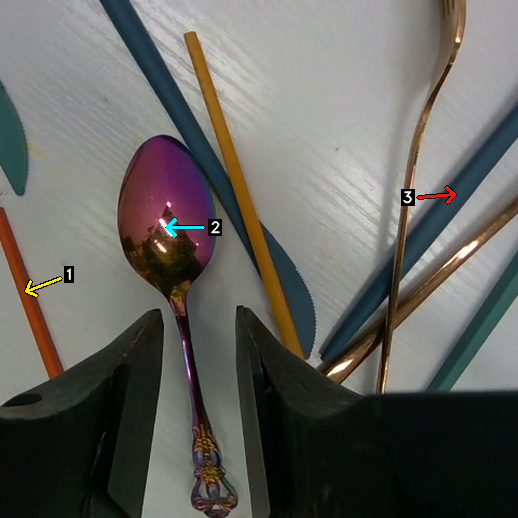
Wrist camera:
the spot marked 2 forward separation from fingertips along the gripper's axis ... 0.8in
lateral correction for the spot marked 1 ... left
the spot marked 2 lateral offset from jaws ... left 0.4in
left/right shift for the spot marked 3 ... right 3.5in
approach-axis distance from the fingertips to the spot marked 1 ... 0.6in
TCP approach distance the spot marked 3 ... 1.2in
